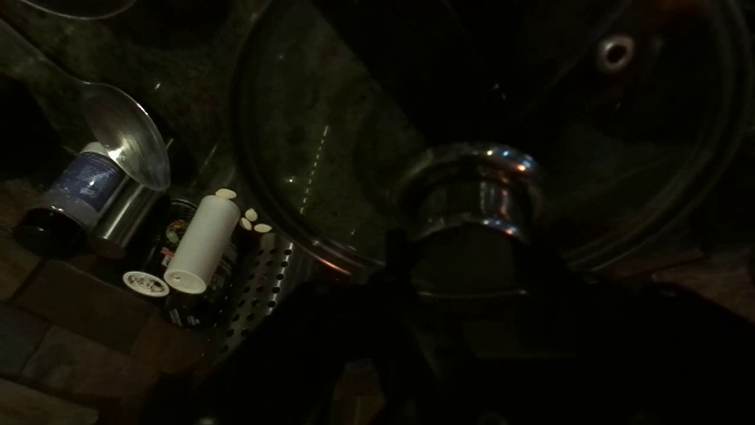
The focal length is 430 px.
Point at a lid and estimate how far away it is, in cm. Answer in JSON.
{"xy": [140, 281], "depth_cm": 40.2}
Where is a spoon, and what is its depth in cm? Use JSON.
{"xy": [121, 124], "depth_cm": 35.3}
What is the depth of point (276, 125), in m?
0.178
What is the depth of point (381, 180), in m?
0.199
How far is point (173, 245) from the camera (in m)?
0.407
